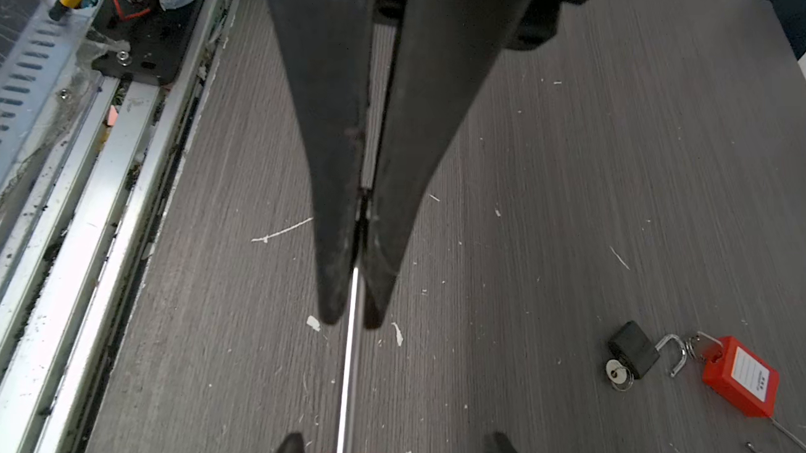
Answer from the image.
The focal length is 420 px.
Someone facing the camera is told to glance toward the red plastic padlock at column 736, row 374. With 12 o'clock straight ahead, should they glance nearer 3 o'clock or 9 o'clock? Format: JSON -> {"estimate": "9 o'clock"}
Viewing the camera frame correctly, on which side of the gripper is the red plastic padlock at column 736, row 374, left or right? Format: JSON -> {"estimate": "right"}
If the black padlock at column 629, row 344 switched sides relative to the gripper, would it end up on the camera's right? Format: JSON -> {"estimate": "no"}
